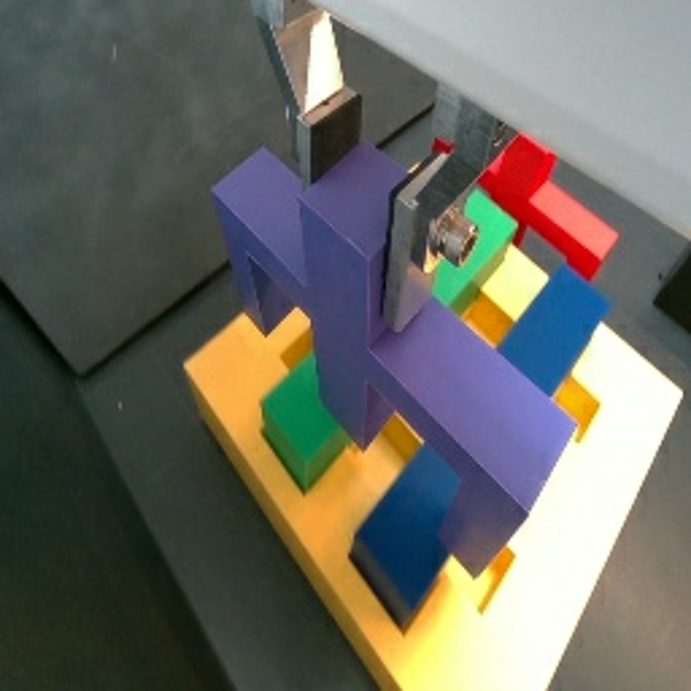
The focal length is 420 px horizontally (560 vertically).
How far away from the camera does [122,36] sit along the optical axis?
0.306 metres

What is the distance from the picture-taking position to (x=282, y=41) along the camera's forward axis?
0.383 feet

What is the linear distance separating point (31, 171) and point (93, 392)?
12.1 cm

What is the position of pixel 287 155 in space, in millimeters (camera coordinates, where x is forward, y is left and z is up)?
(386, 46, 133)

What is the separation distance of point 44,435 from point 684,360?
46.9 centimetres

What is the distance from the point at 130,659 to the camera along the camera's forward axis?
0.179 meters

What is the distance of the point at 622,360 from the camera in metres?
0.281

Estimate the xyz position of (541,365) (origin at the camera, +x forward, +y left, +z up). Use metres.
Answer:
(0.243, -0.118, -0.007)

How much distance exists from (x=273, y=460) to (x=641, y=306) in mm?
346

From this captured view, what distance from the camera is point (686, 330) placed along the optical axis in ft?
1.201

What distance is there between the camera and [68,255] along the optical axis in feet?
0.975

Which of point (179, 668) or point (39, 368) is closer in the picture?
point (179, 668)

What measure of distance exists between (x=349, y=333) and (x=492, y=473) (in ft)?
0.195

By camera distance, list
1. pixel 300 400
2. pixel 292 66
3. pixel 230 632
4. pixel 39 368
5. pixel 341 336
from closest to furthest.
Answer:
pixel 292 66, pixel 341 336, pixel 300 400, pixel 230 632, pixel 39 368

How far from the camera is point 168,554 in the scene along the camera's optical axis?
26.5 cm

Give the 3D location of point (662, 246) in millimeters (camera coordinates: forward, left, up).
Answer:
(411, -319, 75)

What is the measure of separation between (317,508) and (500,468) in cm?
12.2

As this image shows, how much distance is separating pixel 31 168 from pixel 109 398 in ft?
0.419

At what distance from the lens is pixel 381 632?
0.671ft

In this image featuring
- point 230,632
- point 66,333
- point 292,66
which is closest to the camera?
point 292,66

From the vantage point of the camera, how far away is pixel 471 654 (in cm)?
20.3

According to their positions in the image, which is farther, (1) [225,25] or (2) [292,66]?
(1) [225,25]

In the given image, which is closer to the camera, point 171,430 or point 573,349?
point 573,349
